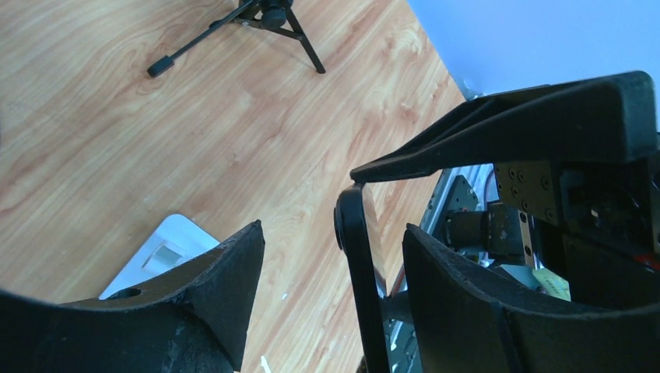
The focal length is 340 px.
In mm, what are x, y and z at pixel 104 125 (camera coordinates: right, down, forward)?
(-179, -50, 257)

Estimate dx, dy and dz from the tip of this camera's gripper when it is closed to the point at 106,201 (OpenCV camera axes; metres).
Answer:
(-0.173, -0.008, 0.103)

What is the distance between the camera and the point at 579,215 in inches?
5.61

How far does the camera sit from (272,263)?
33.7 centimetres

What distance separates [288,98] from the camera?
1.215 ft

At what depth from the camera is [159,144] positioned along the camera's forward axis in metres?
0.281

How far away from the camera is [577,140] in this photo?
10.1cm

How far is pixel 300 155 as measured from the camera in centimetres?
37.3

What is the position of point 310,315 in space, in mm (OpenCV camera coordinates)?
(-28, 135, 360)

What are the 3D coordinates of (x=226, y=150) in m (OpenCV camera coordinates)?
(-0.103, -0.037, 0.319)

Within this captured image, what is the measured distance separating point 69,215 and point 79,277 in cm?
4.5

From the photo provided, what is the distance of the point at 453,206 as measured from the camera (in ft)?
1.798

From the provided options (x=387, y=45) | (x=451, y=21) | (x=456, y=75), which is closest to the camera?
(x=387, y=45)

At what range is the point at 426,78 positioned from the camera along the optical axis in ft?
1.807

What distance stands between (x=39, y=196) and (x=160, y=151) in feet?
0.282

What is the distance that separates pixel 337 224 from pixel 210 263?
4.1cm

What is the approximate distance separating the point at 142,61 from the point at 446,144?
0.872 ft

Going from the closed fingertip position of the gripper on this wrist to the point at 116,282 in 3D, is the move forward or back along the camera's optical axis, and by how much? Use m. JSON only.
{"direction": "forward", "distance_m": 0.101}

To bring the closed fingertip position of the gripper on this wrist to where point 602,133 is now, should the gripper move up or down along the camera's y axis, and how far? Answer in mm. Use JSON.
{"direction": "up", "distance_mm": 33}

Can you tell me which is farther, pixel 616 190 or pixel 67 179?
pixel 67 179

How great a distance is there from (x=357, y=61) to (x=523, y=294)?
1.379ft

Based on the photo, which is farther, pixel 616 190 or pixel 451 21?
pixel 451 21

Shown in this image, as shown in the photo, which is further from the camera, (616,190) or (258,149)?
(258,149)

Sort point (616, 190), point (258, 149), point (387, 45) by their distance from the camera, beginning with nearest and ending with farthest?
point (616, 190)
point (258, 149)
point (387, 45)

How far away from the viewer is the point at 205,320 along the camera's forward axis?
81 millimetres

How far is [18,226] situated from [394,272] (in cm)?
38.0

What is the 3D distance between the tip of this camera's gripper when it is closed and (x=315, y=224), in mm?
230
